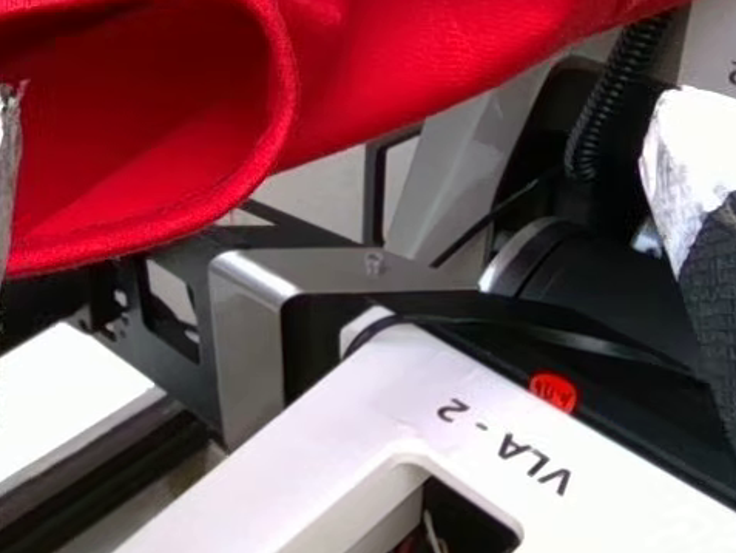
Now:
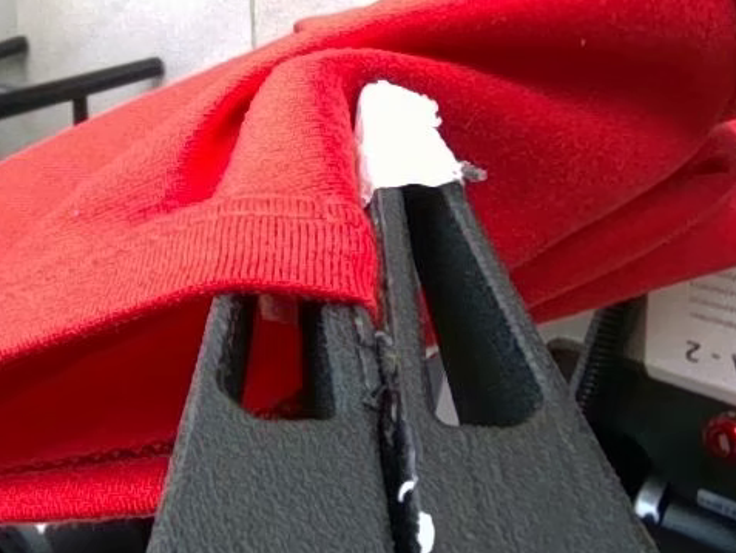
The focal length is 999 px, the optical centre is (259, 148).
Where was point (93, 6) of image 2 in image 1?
out of view
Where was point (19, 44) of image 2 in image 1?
out of view
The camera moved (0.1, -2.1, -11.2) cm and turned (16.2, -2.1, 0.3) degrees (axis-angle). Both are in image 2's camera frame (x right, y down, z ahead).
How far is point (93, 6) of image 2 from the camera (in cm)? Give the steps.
Same point in image 1: out of view, so can't triangulate
Depth by eye ≈ 152.5 cm
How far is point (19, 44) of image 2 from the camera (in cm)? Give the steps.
Same point in image 1: out of view, so can't triangulate
Depth by eye ≈ 168.4 cm
